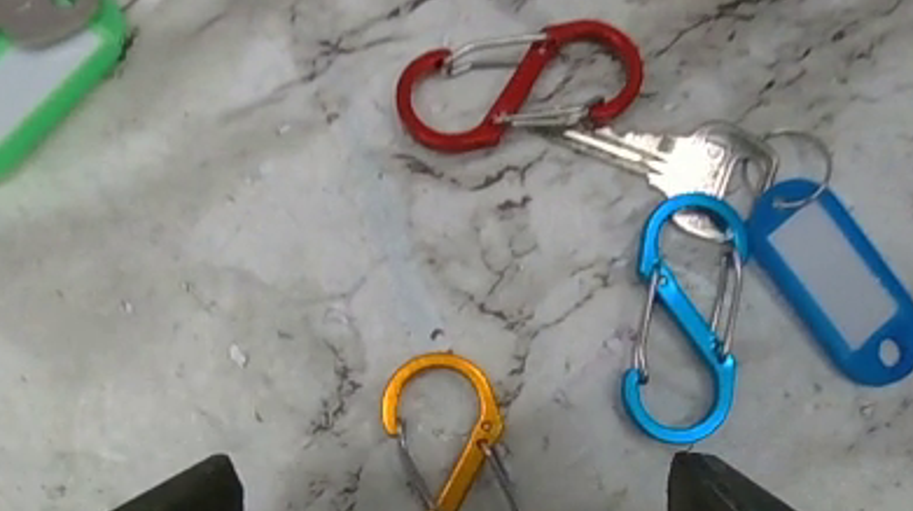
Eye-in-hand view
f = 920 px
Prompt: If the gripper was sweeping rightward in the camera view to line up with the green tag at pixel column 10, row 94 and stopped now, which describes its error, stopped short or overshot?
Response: Overshot.

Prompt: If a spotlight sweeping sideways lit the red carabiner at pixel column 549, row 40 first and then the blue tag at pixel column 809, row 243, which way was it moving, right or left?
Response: Right.

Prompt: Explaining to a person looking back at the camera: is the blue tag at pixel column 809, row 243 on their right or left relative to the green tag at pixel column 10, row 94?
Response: Left.

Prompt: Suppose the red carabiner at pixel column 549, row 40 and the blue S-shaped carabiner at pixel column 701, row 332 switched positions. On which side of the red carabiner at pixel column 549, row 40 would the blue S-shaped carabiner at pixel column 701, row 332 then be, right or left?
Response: Left.

